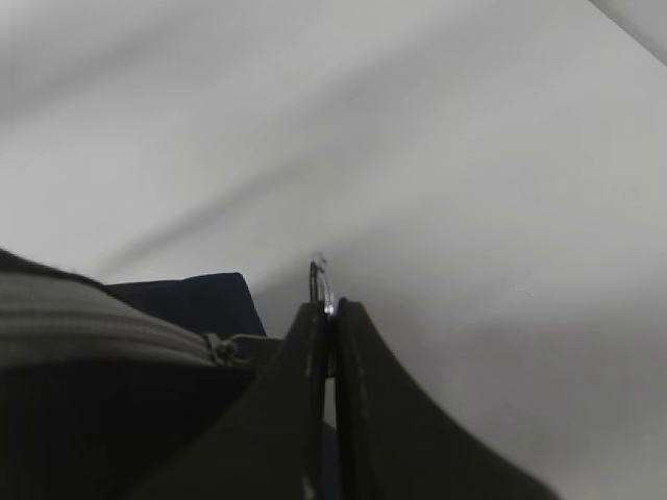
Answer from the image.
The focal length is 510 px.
Q1. How far does point [271, 283] lie from the point of view of this shot?
A1. 288 millimetres

Q2. Depth to point [256, 469], please.
A2. 61 millimetres

Q3. distance camera point [266, 422]
A3. 72 millimetres

Q4. Of point [100, 245] and point [581, 469], which sits deeper in the scene?
A4. Point [100, 245]

